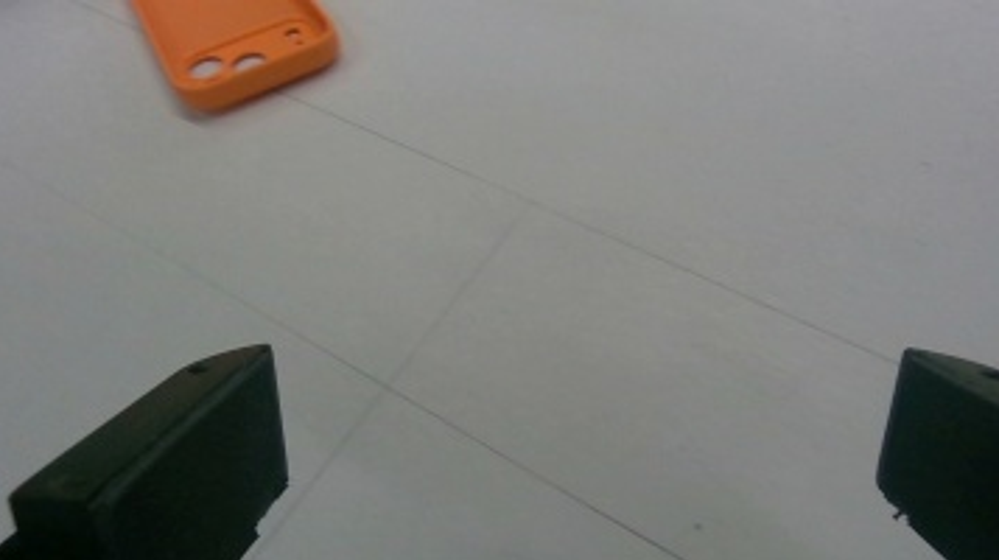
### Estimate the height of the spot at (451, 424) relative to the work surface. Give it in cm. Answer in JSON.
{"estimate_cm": 0.0}

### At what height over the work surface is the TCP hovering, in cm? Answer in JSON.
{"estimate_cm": 7.9}

